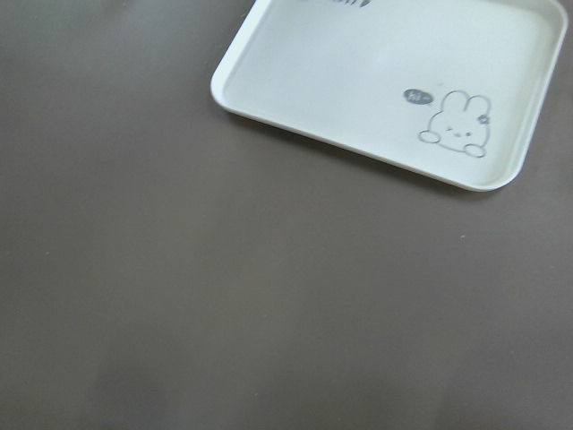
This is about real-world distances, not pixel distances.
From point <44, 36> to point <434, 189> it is five hundred millimetres.
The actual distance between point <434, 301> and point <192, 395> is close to two hundred fifteen millimetres.
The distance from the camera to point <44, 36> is five hundred fourteen millimetres.
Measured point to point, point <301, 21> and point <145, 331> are three hundred fifty-eight millimetres apart.
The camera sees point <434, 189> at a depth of three hundred seventy-three millimetres.
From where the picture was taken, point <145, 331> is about three hundred sixty-eight millimetres away.
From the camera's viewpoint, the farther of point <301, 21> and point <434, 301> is point <301, 21>.
